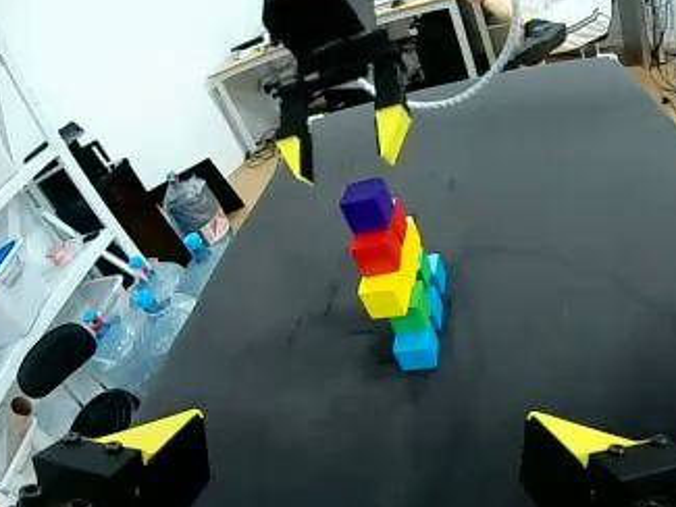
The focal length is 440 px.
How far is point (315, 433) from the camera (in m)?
0.354
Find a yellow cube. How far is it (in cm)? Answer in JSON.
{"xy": [385, 291], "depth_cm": 32.8}
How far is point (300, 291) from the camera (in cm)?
51.2
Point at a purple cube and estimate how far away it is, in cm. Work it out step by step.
Position in the image: (367, 202)
Edge pixels: (367, 179), (367, 231)
Span in pixels = 231 - 179 = 52 px
Physical span ≈ 3.9 cm
Depth = focal length × physical span / span in pixels = 440 × 3.9 / 52 = 33.0 cm
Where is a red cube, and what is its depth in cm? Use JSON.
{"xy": [375, 250], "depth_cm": 32.6}
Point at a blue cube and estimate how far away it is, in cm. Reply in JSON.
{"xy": [412, 348], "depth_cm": 35.2}
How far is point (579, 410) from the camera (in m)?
0.281
